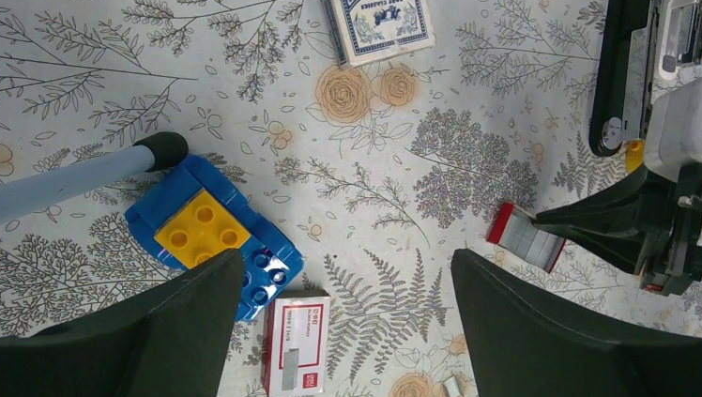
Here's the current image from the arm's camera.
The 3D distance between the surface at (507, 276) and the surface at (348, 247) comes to 17.9 centimetres.
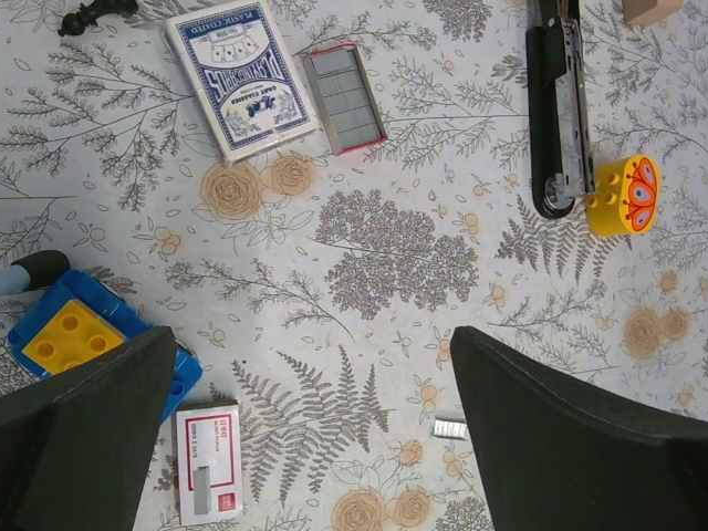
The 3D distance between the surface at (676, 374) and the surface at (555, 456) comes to 43.8 centimetres.
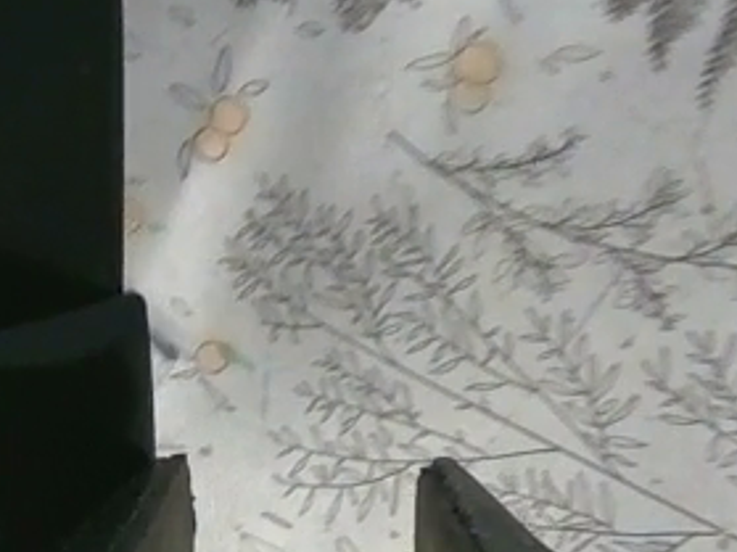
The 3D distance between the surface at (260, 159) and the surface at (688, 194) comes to 9.9 centimetres.
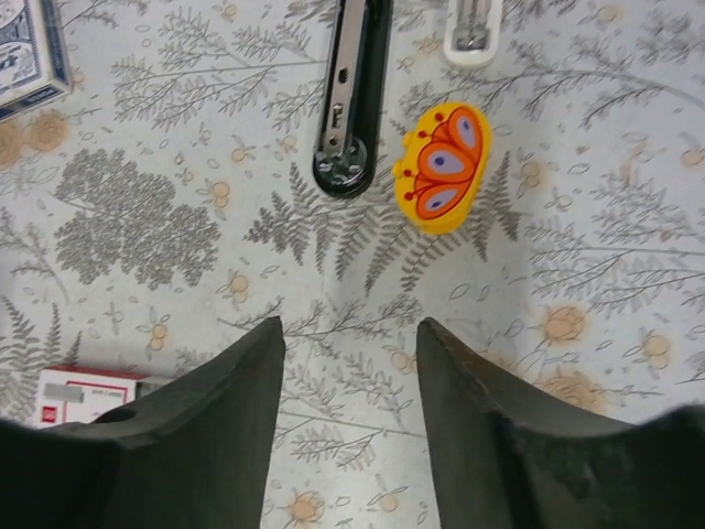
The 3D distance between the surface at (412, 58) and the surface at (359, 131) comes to 5.5 centimetres.
